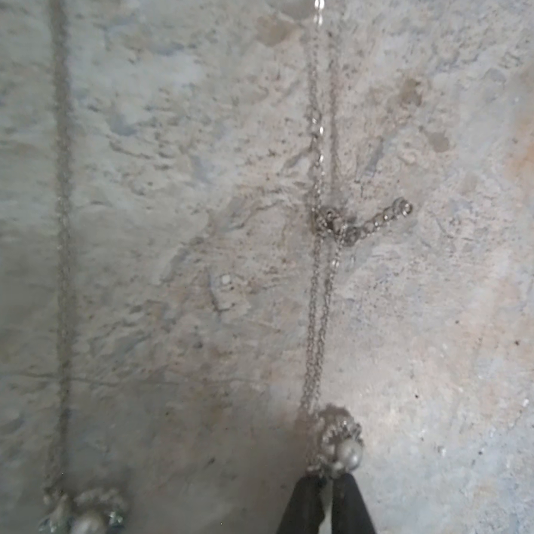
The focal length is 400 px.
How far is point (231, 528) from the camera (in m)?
0.09
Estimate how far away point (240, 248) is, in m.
0.09
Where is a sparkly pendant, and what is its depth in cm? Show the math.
Pixel: (83, 521)
Edges: (50, 513), (123, 527)
Span in the image = sqrt((123 - 50)**2 + (527 - 513)**2) = 74 px
Physical span ~ 1.4 cm
Depth = focal length * physical span / span in the image = 400 * 1.4 / 74 = 7.6 cm
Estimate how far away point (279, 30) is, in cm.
8.8
